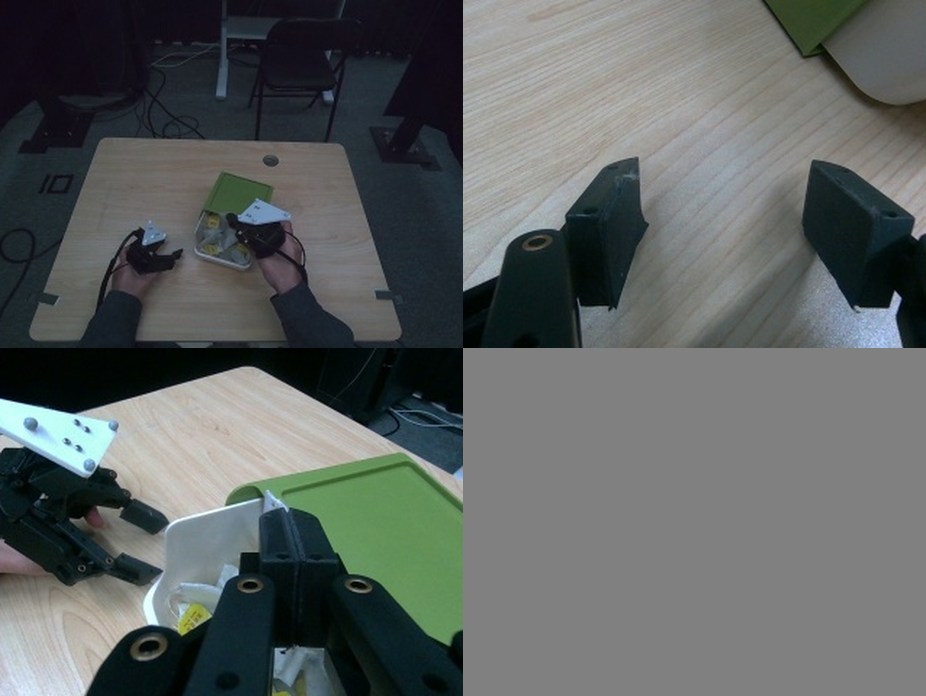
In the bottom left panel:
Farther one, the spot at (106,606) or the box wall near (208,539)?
The spot at (106,606) lies farther out.
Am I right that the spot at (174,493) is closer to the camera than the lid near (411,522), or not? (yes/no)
no
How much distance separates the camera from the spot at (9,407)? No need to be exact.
That's 18cm.
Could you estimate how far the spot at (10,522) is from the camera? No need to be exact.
About 21cm.
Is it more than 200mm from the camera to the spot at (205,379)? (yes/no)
yes
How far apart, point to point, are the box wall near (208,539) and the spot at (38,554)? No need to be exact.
approx 12cm
